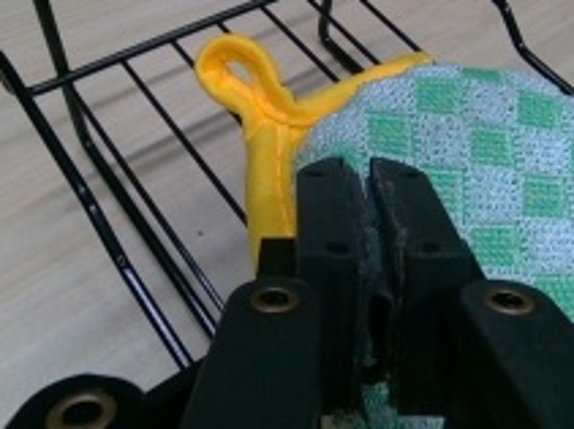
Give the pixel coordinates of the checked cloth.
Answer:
(545, 191)

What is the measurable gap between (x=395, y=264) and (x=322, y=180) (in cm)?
2.3

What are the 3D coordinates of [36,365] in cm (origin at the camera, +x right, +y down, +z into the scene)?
(-6.8, 4.1, 16.6)

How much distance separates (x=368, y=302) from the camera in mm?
84

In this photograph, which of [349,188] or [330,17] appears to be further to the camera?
[330,17]

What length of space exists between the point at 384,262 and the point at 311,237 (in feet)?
0.042

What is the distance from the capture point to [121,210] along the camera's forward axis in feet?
0.634

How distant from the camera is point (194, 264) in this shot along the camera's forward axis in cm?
18.2

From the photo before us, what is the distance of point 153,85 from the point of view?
221mm

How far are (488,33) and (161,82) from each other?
0.142m

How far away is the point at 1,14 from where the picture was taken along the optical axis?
0.236 meters

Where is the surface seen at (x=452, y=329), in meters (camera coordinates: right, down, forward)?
(0.021, 0.015, 0.076)

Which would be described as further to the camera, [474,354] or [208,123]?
[208,123]

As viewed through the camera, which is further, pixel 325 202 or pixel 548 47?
pixel 548 47

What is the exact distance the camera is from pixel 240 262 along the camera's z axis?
18.6cm

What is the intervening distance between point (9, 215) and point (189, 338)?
71 millimetres

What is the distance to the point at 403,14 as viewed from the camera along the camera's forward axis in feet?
0.832

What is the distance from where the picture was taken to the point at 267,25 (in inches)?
9.56
